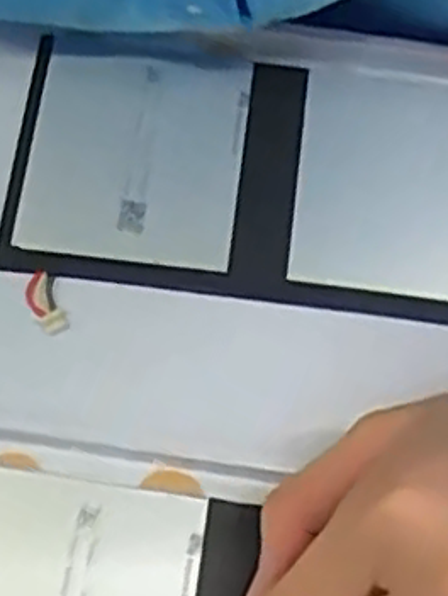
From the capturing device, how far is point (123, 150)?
0.349 metres

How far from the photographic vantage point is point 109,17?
33.1 centimetres

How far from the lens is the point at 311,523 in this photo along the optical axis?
269 mm

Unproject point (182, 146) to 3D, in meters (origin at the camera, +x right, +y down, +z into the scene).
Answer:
(-0.015, -0.052, 0.351)

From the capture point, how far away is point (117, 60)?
362mm

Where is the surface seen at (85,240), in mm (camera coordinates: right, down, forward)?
(-46, -19, 335)

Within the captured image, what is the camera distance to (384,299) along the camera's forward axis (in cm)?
34.4

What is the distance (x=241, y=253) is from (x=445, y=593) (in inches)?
5.90

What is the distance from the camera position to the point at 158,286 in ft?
1.097

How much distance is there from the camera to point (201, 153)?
35.0 cm

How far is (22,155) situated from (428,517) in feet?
0.641

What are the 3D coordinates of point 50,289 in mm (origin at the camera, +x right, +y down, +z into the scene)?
(-58, -3, 330)

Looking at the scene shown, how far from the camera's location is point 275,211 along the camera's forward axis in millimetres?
344

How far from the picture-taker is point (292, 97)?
36.0 cm
